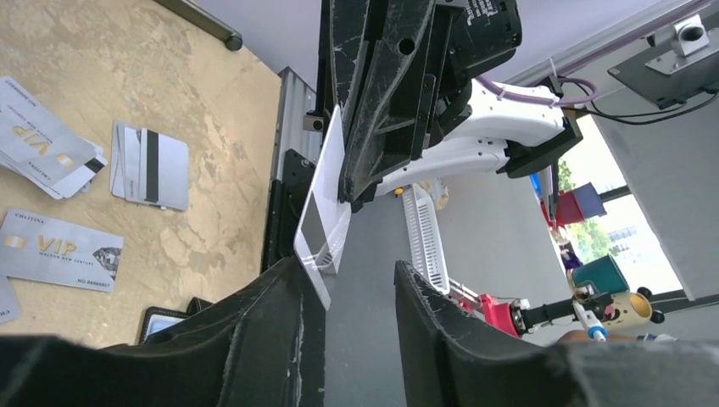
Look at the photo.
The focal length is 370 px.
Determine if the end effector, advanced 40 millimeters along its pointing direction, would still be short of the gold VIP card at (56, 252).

Yep.

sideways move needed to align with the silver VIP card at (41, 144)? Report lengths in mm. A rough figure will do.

Left by 264 millimeters.

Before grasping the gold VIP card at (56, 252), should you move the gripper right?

Nope.

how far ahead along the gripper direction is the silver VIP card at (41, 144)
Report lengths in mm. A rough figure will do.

About 161 millimeters.

